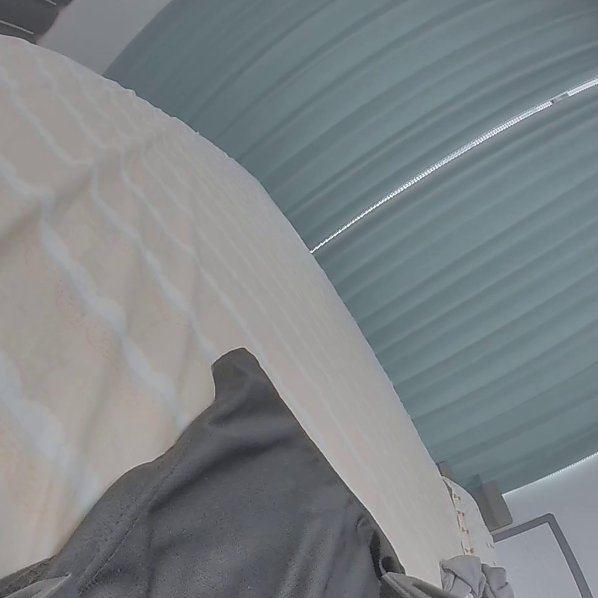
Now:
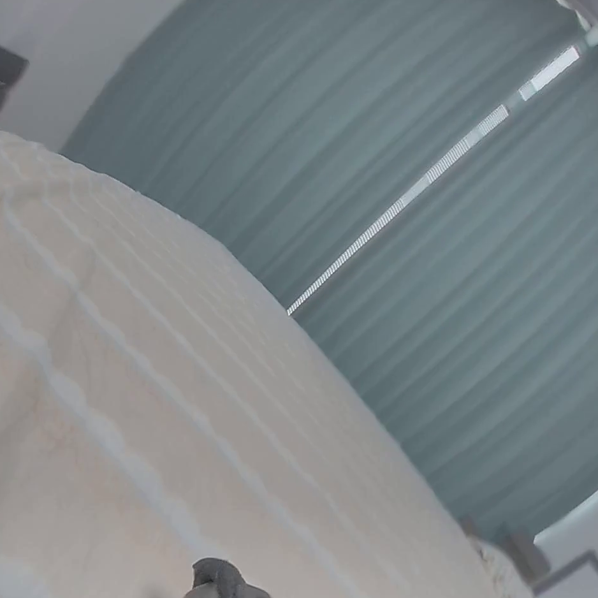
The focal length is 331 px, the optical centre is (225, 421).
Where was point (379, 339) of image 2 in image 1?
[390, 288]
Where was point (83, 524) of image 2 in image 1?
[224, 337]
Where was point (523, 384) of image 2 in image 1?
[514, 354]
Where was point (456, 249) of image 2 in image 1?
[475, 220]
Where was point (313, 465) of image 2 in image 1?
[320, 360]
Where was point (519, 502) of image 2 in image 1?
[492, 461]
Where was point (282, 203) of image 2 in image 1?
[319, 149]
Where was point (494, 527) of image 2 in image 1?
[467, 477]
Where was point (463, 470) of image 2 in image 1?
[446, 421]
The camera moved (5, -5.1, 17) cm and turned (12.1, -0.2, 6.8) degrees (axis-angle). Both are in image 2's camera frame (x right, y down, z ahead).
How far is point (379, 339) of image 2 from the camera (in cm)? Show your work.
In image 1: (390, 288)
Lens distortion: too large to triangulate
Depth ≈ 132.2 cm
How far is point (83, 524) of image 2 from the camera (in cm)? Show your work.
In image 1: (224, 337)
Lens distortion: too large to triangulate
Depth ≈ 11.8 cm
